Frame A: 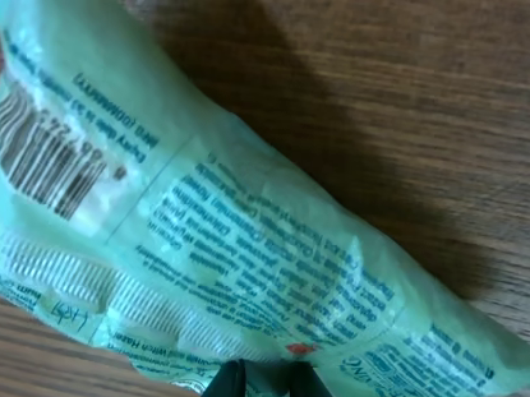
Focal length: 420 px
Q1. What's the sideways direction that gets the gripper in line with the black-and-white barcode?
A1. Left.

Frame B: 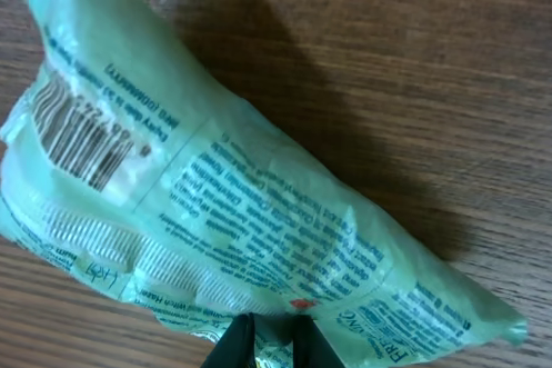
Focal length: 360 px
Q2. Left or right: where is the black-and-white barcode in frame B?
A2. Left.

